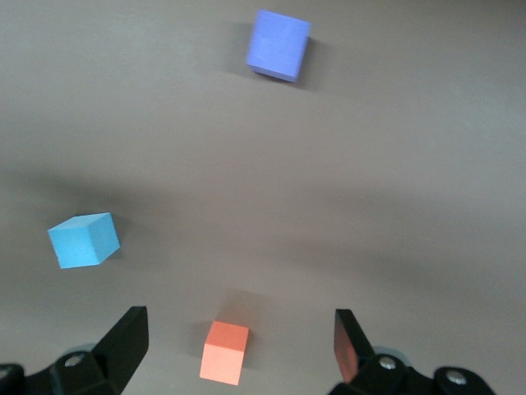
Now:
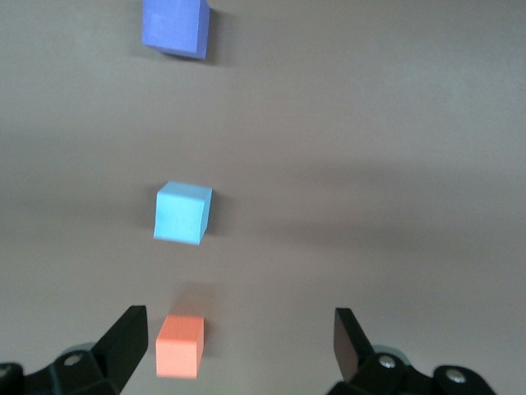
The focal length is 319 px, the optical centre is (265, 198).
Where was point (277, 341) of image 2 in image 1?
[316, 363]
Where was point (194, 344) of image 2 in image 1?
[238, 351]
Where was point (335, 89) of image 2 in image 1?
[414, 125]
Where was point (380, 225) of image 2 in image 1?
[438, 262]
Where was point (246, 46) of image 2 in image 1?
[335, 75]
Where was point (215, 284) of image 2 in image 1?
[266, 297]
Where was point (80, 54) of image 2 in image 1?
[180, 65]
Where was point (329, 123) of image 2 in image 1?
[404, 157]
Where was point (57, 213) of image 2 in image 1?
[130, 208]
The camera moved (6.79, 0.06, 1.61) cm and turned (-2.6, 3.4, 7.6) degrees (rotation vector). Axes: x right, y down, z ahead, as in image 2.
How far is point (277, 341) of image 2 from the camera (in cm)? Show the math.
In image 1: (316, 363)
Lens distortion: small
With the camera's turn undone = (316, 363) rotated by (2.6, -3.4, -7.6) degrees = (316, 337)
Shift in x = 316 − 277 = 39 px
Pixels from centre = 316 − 265 = 51 px
Depth = (focal length × move right − pixels from centre × move ahead) / shift = (319 × 6.79 − 51 × 1.61) / 39 = (2166.01 − 82.11) / 39 = 2083.9 / 39 = 53.4 cm
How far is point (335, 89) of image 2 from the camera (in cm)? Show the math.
In image 1: (414, 125)
Lens distortion: small
With the camera's turn undone = (414, 125) rotated by (2.6, -3.4, -7.6) degrees = (382, 94)
Shift in x = 382 − 335 = 47 px
Pixels from centre = 382 − 265 = 117 px
Depth = (focal length × move right − pixels from centre × move ahead) / shift = (319 × 6.79 − 117 × 1.61) / 47 = (2166.01 − 188.37) / 47 = 1977.64 / 47 = 42.1 cm
